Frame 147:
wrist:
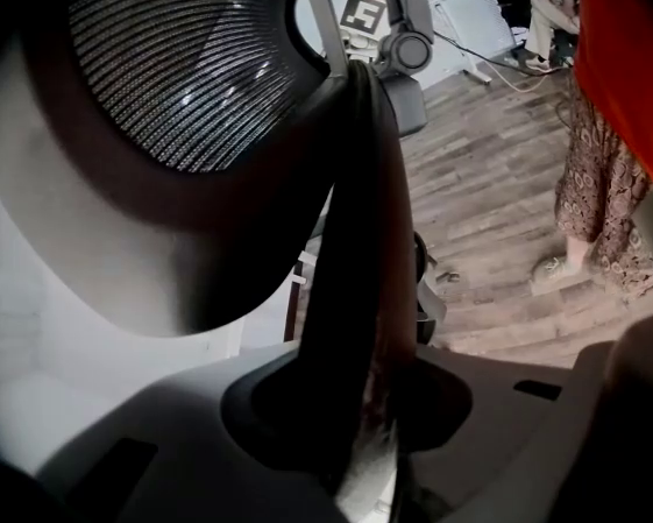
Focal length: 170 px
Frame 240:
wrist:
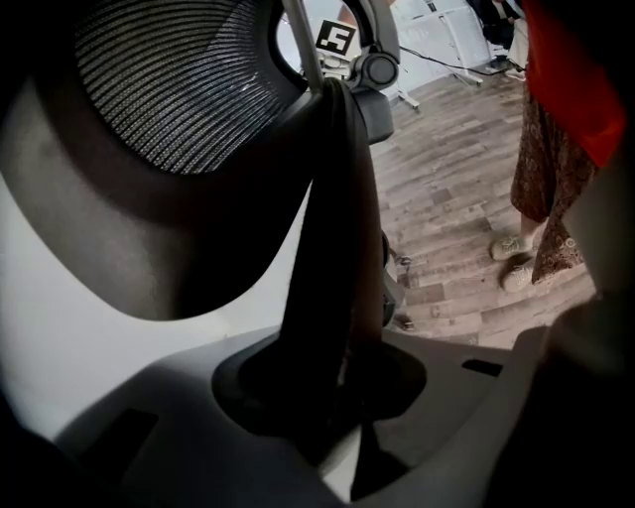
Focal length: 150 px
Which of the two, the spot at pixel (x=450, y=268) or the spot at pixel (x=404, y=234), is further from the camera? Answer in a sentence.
Of the spot at pixel (x=450, y=268) and the spot at pixel (x=404, y=234), the one sitting further away is the spot at pixel (x=404, y=234).
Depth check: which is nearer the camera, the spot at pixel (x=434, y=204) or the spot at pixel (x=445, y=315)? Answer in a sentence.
In this photo, of the spot at pixel (x=434, y=204) and the spot at pixel (x=445, y=315), the one closer to the camera is the spot at pixel (x=445, y=315).
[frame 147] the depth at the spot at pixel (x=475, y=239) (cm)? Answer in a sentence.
Seen from the camera, the spot at pixel (x=475, y=239) lies at a depth of 77.4 cm.
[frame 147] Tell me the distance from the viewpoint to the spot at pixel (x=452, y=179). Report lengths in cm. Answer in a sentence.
Measured from the camera, the spot at pixel (x=452, y=179) is 95.4 cm away.
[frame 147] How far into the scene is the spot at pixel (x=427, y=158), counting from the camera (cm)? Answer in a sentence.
The distance from the camera to the spot at pixel (x=427, y=158) is 114.6 cm.
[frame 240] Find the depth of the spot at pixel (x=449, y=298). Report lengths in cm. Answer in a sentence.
The depth of the spot at pixel (x=449, y=298) is 65.8 cm.
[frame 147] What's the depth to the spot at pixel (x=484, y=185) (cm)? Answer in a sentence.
From the lens, the spot at pixel (x=484, y=185) is about 77.5 cm away.
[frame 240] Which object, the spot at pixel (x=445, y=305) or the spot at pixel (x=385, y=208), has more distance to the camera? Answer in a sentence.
Comparing the spot at pixel (x=385, y=208) and the spot at pixel (x=445, y=305), the more distant object is the spot at pixel (x=385, y=208).
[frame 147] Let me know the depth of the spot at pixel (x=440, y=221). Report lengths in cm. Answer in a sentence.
Along the camera's viewing axis, the spot at pixel (x=440, y=221) is 96.1 cm out.
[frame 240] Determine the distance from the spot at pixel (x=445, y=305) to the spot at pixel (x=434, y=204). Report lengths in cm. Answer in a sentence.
The distance of the spot at pixel (x=445, y=305) from the spot at pixel (x=434, y=204) is about 66.2 cm.
